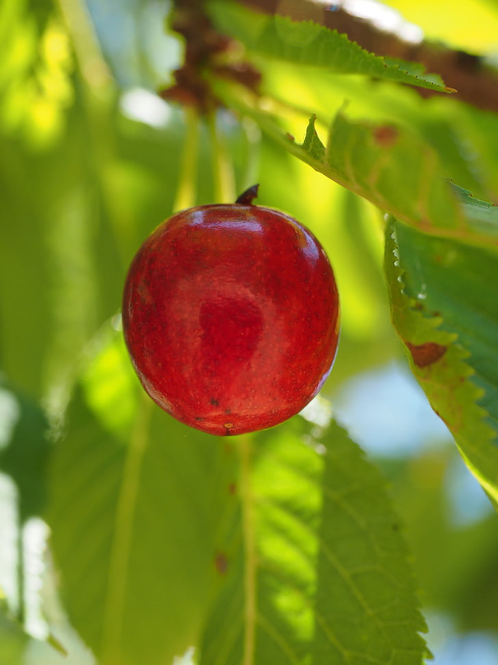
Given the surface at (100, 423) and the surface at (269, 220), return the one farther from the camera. The surface at (100, 423).
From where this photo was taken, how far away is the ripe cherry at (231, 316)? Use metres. I'd estimate 0.100 meters.
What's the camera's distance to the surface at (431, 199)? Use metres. Estimated at 0.080 meters.
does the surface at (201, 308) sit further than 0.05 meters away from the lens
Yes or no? Yes.
